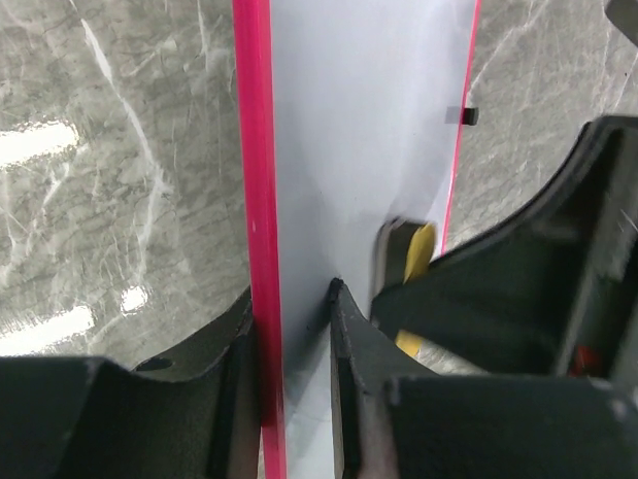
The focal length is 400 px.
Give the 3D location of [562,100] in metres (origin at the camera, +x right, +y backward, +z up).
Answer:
(0.248, -0.410, 0.142)

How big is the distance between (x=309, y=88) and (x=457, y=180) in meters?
0.292

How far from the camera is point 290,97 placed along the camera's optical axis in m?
0.100

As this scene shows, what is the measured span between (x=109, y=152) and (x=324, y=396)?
0.187 meters

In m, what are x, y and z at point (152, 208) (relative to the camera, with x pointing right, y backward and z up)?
(-0.106, -0.255, 0.020)

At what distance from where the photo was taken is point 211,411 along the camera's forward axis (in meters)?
0.065

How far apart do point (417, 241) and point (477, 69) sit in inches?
9.64

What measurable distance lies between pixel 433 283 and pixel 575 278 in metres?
0.053

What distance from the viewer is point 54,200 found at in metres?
0.229

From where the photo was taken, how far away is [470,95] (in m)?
0.353

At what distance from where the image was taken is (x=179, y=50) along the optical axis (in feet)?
0.790

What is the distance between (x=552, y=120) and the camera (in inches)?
16.17

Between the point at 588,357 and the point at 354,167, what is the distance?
0.106 m

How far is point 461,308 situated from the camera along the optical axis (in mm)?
169

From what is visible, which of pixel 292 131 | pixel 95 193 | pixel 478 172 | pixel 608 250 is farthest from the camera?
pixel 478 172

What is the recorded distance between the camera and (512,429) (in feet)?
0.104

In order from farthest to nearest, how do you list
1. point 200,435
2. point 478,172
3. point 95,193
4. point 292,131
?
point 478,172, point 95,193, point 292,131, point 200,435

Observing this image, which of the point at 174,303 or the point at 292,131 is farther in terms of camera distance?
the point at 174,303

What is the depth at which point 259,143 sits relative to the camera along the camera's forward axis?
91 millimetres

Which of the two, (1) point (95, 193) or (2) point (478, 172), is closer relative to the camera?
(1) point (95, 193)

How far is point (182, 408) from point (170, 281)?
233mm

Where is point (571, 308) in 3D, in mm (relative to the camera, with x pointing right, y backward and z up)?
(87, -139, -24)

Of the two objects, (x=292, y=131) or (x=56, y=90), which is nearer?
(x=292, y=131)
